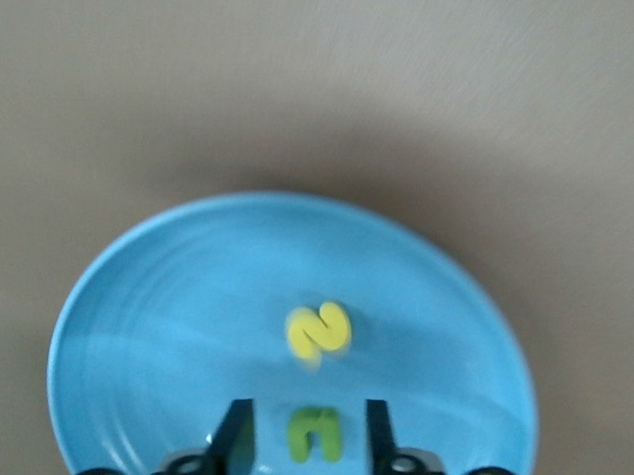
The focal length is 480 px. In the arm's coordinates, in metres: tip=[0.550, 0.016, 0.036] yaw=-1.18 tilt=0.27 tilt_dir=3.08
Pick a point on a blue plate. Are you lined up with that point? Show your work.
Blue plate: at (168, 333)
Where the gripper would land: (324, 364)
Offset right in the image ≈ -0.066 m
Offset up in the image ≈ 0.013 m
Image right, in the arm's axes = (cos(yaw), sin(yaw)) = (cos(-1.18), sin(-1.18)) = (0.381, -0.925)
Image up, in the arm's axes = (-sin(yaw), cos(yaw)) = (0.925, 0.381)
Move = offset right · image right + offset up · image up = -0.066 · (0.381, -0.925) + 0.013 · (0.925, 0.381) = (-0.013, 0.066) m
New position = tip + move = (0.550, 0.016) + (-0.013, 0.066) = (0.537, 0.082) m
Distance to move = √((-0.013)² + 0.066²) = 0.067 m
Lined up (within 0.02 m)? 0.067 ≥ 0.02, so no
